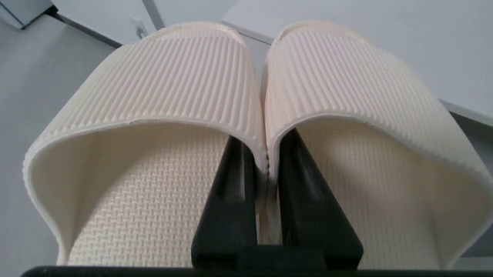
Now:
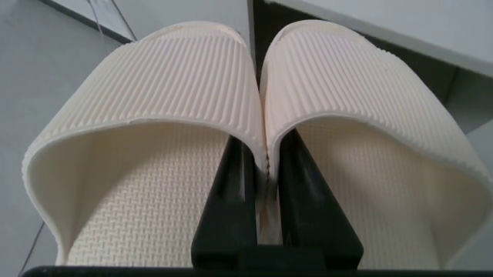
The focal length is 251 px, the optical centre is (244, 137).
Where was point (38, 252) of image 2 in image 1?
out of view
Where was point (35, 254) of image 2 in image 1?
out of view
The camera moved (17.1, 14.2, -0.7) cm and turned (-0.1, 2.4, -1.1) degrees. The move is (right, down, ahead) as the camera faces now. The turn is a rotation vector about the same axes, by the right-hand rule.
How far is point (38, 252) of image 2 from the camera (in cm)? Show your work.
In image 1: out of view, so can't triangulate
Estimated depth: about 102.1 cm
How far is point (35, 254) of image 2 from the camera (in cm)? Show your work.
In image 1: out of view, so can't triangulate
Estimated depth: about 102.1 cm
